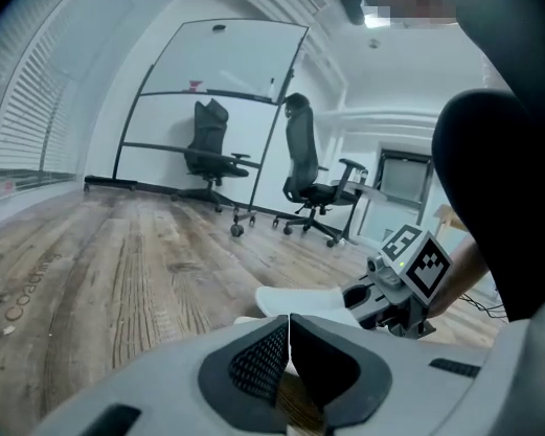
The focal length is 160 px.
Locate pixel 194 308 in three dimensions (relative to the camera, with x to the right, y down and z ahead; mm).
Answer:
(-137, 151, 230)

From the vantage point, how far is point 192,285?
0.289 metres

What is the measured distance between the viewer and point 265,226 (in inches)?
48.15

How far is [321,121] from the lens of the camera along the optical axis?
8.800 ft

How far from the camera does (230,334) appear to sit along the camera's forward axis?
0.071m

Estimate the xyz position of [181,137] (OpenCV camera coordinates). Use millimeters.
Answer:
(-949, -854, 1480)

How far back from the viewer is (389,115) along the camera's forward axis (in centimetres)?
175.6

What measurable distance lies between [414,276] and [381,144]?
3062 mm

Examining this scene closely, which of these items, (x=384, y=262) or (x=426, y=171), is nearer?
(x=384, y=262)

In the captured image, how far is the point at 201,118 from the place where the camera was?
1.337 m

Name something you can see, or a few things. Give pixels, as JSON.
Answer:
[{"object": "slippers", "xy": [299, 300]}, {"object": "stand", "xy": [216, 95]}]

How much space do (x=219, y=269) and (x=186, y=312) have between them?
6.83 inches

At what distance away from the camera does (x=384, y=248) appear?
0.199 meters

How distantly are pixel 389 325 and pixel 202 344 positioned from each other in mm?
225

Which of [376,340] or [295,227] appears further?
[295,227]

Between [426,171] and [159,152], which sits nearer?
[159,152]

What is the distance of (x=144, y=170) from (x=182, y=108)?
73.8 centimetres

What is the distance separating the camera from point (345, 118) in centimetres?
231.1
